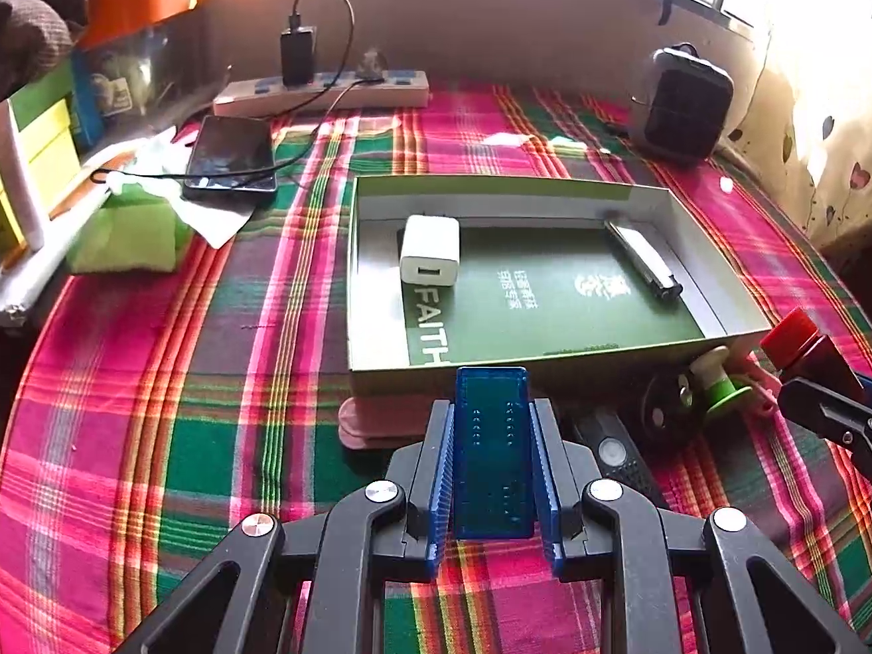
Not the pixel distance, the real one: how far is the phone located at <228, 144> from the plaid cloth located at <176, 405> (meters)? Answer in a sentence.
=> Between the phone located at <228, 144> and the plaid cloth located at <176, 405>, the distance is 0.237 meters.
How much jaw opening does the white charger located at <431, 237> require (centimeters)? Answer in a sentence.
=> Edge to edge, the white charger located at <431, 237> spans 3.2 centimeters.
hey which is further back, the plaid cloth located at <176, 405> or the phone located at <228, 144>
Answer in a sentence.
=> Between the plaid cloth located at <176, 405> and the phone located at <228, 144>, the one lying at greater depth is the phone.
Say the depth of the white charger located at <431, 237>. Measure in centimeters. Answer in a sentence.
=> From the lens, the white charger located at <431, 237> is about 23.2 centimeters away.
